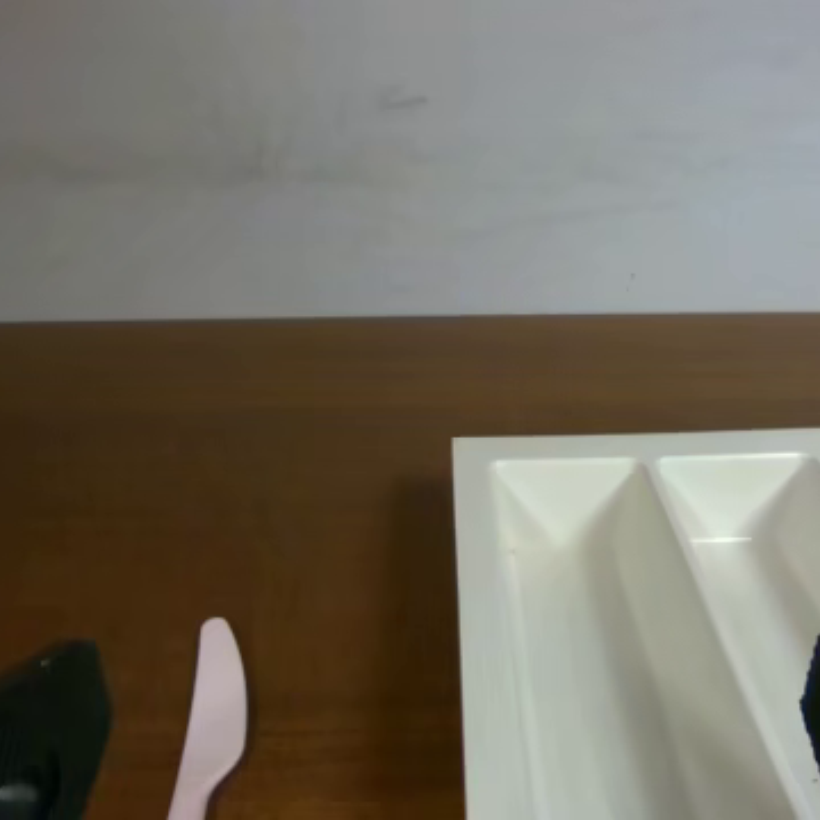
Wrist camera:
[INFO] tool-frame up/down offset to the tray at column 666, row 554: 4.8 inches down.
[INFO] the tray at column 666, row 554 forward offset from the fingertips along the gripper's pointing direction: 7.3 inches.
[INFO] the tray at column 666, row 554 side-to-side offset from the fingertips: 3.4 inches right.
